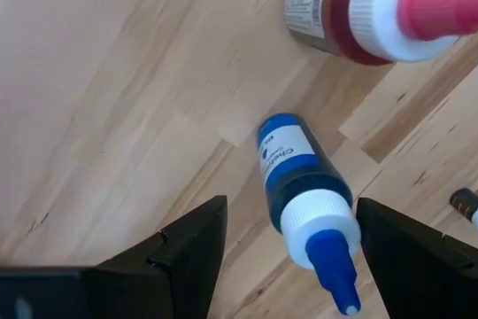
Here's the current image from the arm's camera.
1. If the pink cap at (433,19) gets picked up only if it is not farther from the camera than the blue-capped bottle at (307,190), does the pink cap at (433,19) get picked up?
Yes.
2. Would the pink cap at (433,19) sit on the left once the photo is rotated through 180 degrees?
Yes.
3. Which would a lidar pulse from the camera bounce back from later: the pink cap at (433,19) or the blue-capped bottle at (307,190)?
The blue-capped bottle.
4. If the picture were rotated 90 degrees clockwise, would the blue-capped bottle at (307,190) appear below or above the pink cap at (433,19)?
Above.
